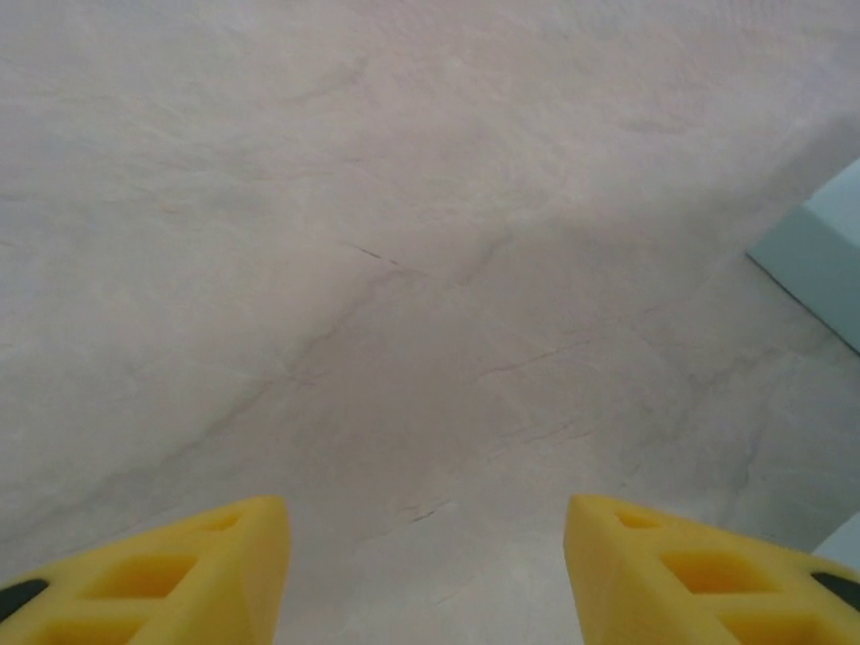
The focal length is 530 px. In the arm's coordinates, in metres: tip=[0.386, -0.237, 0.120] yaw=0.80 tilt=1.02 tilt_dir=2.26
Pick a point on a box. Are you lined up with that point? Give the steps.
Box: pixel (823, 249)
Spot straight below the gripper: (373, 582)
Gap right in the image ≈ 0.198 m
Gap up in the image ≈ 0.136 m
Image right, in the arm's axes = (cos(yaw), sin(yaw)) = (cos(0.80), sin(0.80)) = (0.697, 0.717)
Image up, in the arm's axes = (-sin(yaw), cos(yaw)) = (-0.717, 0.697)
Move = gap right × image right + gap up × image up = 0.198 × (0.697, 0.717) + 0.136 × (-0.717, 0.697) = (0.040, 0.237) m
Target = tip + move = (0.386, -0.237) + (0.040, 0.237) = (0.426, 0.000) m
Distance to move = √(0.040² + 0.237²) = 0.240 m
Lined up (within 0.02 m)? 0.240 ≥ 0.02, so no
